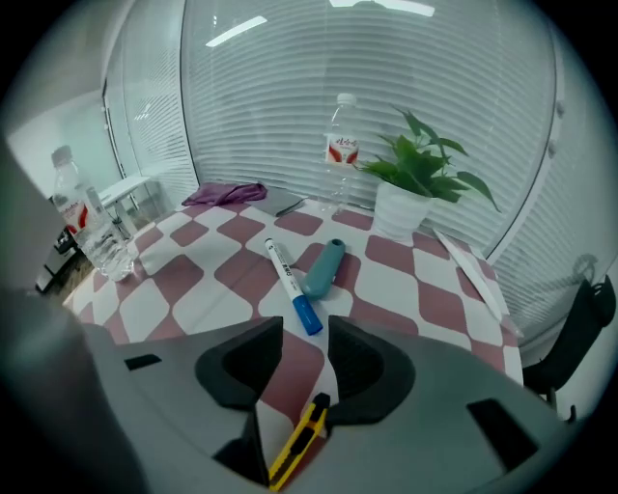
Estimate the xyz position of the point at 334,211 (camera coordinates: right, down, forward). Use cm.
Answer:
(6.0, -7.3, 31.6)

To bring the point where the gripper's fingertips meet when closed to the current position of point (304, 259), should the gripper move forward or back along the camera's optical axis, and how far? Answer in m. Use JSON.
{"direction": "forward", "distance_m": 0.103}

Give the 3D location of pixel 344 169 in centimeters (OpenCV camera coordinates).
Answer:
(6.6, -13.5, 24.0)

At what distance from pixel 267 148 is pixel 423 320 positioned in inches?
20.04

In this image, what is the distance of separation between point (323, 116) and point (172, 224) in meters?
0.43

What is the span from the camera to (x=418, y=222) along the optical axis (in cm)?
21.3

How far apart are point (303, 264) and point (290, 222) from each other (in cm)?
11.1

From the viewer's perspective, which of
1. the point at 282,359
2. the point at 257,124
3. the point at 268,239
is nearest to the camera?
the point at 282,359

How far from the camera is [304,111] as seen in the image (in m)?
0.28

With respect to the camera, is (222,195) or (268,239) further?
(222,195)

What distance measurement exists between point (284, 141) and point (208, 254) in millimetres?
339

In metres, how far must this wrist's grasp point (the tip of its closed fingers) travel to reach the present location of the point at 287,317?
0.05

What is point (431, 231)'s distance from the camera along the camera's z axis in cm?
28.2

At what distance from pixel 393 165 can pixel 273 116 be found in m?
0.34

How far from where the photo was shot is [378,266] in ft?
0.66

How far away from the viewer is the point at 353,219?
11.83 inches

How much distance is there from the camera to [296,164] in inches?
14.63

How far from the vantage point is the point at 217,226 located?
0.860ft

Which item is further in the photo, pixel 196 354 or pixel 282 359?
pixel 282 359

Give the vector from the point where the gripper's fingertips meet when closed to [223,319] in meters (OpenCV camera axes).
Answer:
(-0.083, 0.028, 0.027)

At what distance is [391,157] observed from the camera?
0.887 ft

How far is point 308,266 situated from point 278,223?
0.12 m

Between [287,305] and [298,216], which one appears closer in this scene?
[287,305]

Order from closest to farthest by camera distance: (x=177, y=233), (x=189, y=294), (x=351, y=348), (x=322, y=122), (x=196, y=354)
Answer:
1. (x=196, y=354)
2. (x=351, y=348)
3. (x=189, y=294)
4. (x=177, y=233)
5. (x=322, y=122)

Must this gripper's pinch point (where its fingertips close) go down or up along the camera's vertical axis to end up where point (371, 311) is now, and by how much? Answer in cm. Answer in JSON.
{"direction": "down", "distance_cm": 2.3}

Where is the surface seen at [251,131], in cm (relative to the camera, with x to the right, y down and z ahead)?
(-16.7, -33.6, 35.3)

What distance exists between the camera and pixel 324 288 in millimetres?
155
